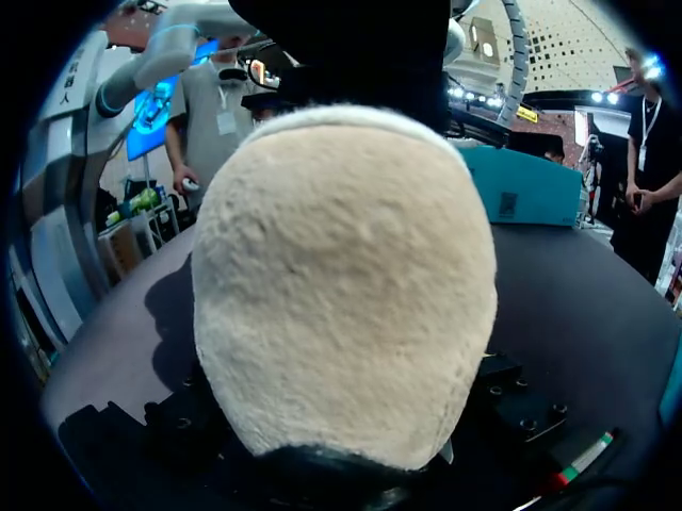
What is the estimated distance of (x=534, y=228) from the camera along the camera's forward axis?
1.105 ft

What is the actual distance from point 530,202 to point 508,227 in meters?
0.081

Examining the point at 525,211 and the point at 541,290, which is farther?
the point at 525,211

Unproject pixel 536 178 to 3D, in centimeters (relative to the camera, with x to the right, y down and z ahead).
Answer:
(34.5, -16.0, 30.5)

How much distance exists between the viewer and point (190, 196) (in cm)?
64.6

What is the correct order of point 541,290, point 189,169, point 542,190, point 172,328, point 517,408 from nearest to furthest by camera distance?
point 517,408 < point 172,328 < point 541,290 < point 542,190 < point 189,169

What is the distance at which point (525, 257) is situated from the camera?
24.0cm

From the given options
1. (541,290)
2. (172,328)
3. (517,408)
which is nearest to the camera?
(517,408)

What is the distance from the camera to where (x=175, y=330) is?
14.6 cm

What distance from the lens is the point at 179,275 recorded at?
0.759ft

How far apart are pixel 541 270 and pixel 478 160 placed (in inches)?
9.95

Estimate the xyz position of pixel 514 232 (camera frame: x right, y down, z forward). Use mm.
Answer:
(271, -50, 315)

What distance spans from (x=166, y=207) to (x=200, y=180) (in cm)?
139.0

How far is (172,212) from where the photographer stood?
150.2cm

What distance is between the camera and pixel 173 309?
0.562 ft

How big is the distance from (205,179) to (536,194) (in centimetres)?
101.0

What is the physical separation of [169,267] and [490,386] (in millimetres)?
380

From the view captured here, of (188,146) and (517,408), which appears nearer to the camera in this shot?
(517,408)

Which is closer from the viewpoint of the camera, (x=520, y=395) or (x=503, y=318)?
(x=520, y=395)

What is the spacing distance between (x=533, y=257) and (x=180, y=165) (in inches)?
40.06

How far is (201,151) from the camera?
629mm

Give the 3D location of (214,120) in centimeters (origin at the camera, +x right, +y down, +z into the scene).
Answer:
(-54.7, -54.5, 60.8)

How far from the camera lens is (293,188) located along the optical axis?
0.045 meters
